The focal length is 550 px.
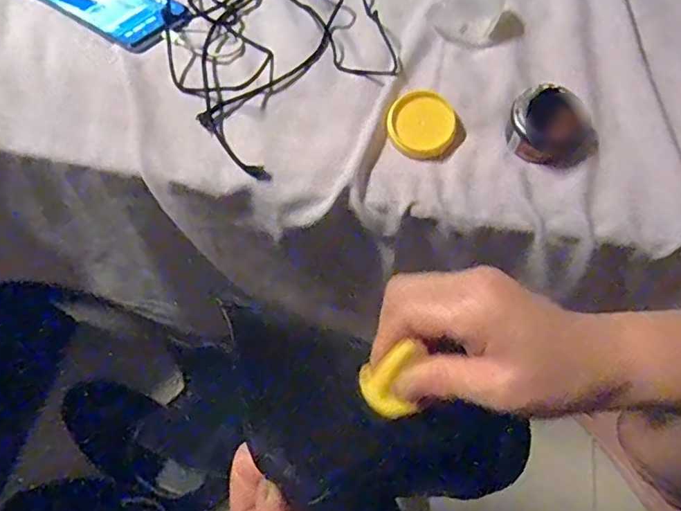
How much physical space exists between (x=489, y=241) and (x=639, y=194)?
122 millimetres

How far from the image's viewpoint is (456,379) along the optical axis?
0.270m

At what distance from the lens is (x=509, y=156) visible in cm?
43.2

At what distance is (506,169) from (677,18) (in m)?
0.231

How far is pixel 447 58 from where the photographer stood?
1.514 ft

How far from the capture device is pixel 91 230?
57.4 centimetres

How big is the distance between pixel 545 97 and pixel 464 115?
0.065 meters

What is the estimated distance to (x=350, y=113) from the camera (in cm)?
45.1

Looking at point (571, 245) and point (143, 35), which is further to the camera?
point (143, 35)

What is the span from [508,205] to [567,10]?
0.664 feet

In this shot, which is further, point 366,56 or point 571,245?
point 366,56

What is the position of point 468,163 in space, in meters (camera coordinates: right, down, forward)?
(0.104, -0.075, 0.435)

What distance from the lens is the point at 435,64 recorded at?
0.460 m

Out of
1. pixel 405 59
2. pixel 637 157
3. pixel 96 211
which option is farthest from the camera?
pixel 96 211

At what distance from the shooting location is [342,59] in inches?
18.39

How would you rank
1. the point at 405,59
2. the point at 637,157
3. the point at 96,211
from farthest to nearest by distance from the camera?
the point at 96,211
the point at 405,59
the point at 637,157

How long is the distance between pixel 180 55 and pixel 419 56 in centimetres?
21.1

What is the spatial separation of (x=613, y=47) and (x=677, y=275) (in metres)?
0.202

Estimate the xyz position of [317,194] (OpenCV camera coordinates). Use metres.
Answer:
(-0.018, -0.050, 0.448)

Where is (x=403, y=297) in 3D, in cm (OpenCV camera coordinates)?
(3.2, 2.1, 28.2)

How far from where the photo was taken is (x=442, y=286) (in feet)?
0.893

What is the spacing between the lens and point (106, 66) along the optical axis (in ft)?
1.540

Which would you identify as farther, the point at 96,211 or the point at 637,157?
the point at 96,211
